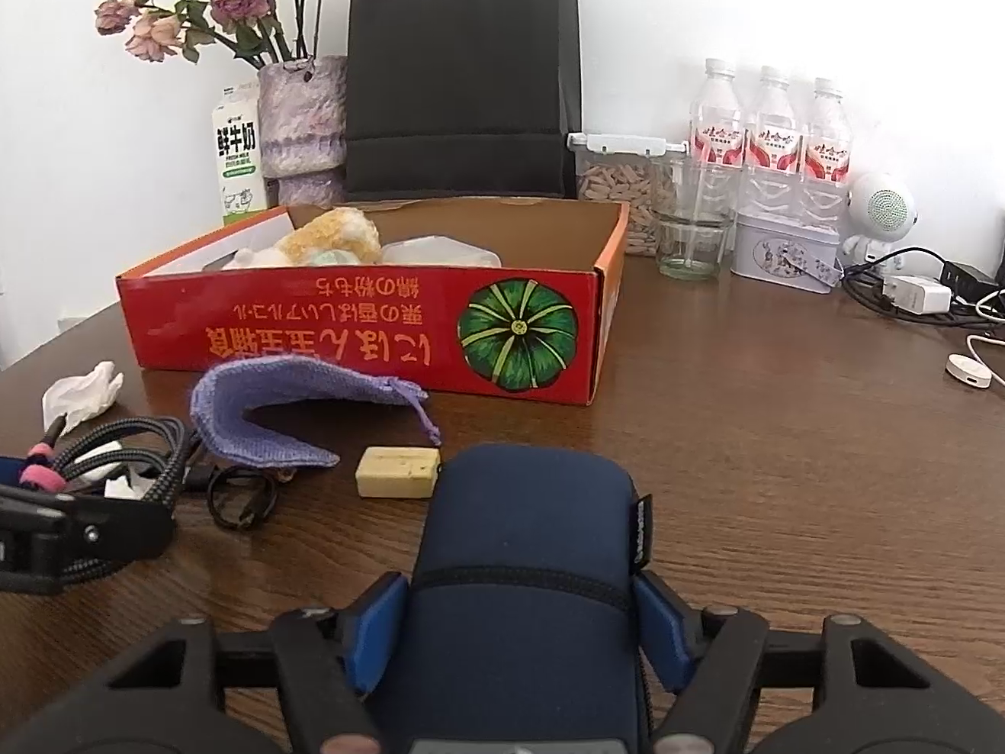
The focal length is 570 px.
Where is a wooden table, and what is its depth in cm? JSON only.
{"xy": [823, 508], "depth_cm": 21.8}
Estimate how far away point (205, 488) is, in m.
0.226
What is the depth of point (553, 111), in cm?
48.5
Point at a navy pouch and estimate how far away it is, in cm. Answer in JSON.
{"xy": [531, 555], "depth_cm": 13.3}
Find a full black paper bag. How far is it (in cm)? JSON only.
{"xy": [463, 72], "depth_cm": 49.0}
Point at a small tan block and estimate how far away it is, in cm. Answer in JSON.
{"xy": [395, 472], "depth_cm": 21.9}
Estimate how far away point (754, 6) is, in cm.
45.0
